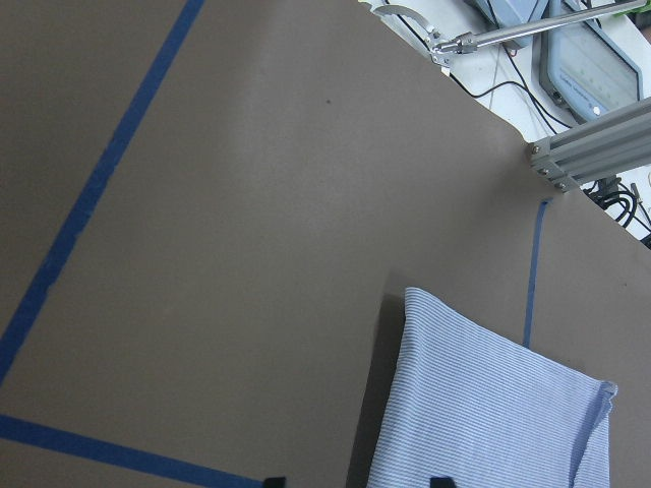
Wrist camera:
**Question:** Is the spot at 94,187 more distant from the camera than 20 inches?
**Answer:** No

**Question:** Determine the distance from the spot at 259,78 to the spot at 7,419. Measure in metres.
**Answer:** About 0.265 metres

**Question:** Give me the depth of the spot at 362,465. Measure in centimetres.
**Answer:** About 33.3 centimetres

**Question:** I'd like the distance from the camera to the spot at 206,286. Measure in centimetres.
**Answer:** About 29.7 centimetres

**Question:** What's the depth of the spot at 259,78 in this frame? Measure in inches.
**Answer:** About 13.9 inches

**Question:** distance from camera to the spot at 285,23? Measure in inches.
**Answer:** About 14.9 inches

